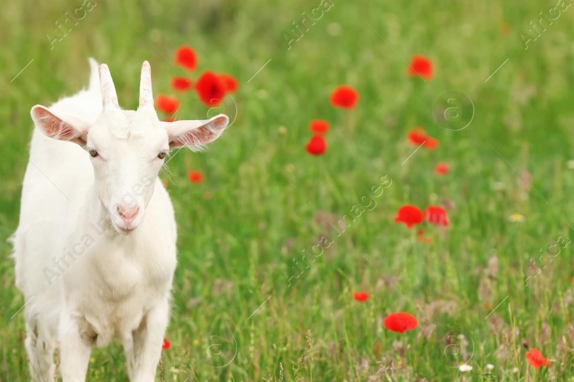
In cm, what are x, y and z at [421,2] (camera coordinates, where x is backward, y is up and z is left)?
(-1775, 176, -126)

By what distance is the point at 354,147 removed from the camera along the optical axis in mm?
12392

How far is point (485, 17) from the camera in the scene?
17.2 m

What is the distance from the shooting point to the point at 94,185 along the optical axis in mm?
6372

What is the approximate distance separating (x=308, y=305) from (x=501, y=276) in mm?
1055

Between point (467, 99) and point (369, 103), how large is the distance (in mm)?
812

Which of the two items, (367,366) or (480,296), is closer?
(367,366)

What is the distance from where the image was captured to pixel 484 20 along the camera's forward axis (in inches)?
671

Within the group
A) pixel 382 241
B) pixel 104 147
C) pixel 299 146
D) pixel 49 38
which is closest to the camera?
pixel 104 147

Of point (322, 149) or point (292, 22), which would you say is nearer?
point (322, 149)

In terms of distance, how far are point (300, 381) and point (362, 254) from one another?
260cm

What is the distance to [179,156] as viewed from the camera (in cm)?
1157

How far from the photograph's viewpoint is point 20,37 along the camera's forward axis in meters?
15.3

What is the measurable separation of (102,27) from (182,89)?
5.36m

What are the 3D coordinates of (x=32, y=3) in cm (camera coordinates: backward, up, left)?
(-1674, 164, 222)

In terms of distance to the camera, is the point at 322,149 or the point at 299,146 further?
the point at 299,146

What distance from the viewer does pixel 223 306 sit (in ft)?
29.0

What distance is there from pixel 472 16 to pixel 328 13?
4.31ft

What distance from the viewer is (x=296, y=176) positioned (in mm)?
11569

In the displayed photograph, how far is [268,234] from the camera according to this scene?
1030 centimetres

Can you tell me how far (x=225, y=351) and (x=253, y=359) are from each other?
0.56 metres

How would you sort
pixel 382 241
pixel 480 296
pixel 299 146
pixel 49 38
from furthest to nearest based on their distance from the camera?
1. pixel 49 38
2. pixel 299 146
3. pixel 382 241
4. pixel 480 296

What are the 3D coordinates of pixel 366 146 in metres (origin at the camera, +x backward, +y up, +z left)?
(-12.75, 0.30, -0.53)
